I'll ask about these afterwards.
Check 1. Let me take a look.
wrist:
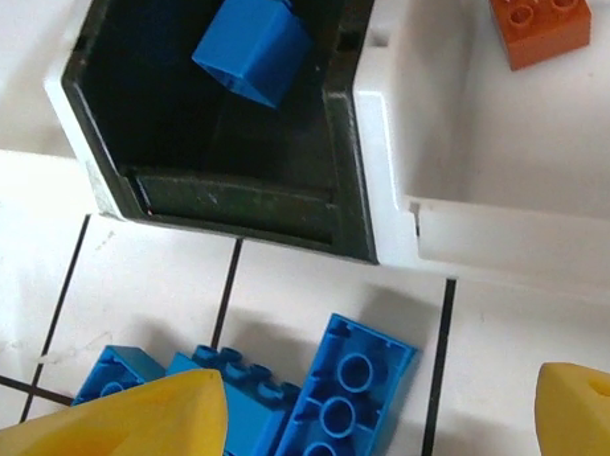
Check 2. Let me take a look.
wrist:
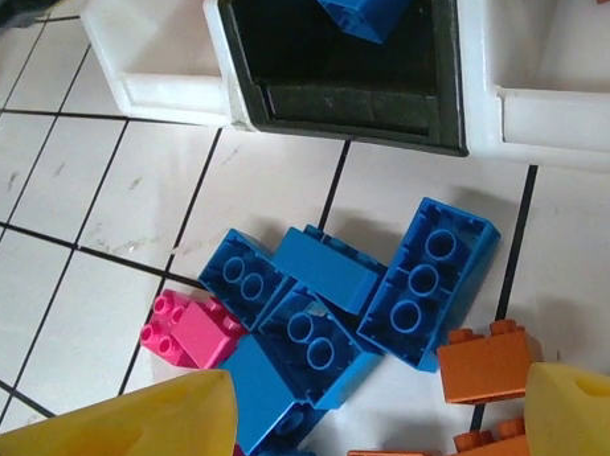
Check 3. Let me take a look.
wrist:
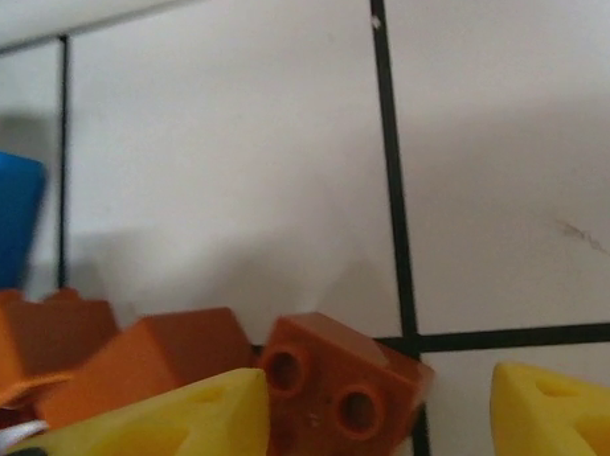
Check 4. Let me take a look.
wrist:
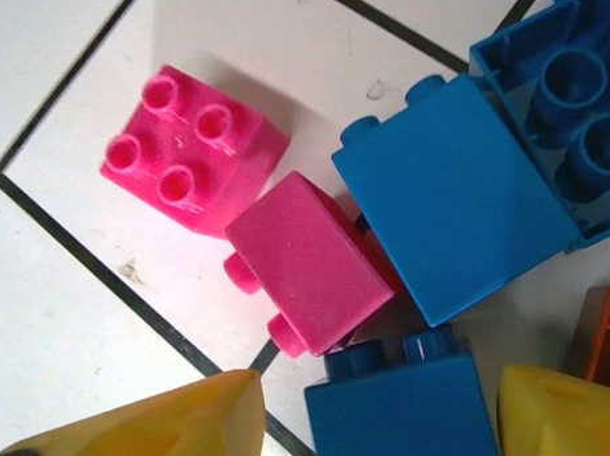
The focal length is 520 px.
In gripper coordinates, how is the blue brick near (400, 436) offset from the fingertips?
4 mm right, 4 mm down and 6 mm back.
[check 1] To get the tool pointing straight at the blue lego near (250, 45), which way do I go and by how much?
52 mm left and 33 mm up.
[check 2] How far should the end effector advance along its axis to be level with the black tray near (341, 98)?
165 mm.
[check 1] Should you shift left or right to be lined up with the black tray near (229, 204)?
Left.
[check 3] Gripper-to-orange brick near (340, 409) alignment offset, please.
7 mm left and 4 mm down.
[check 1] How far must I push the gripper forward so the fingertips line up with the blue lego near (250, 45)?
164 mm.
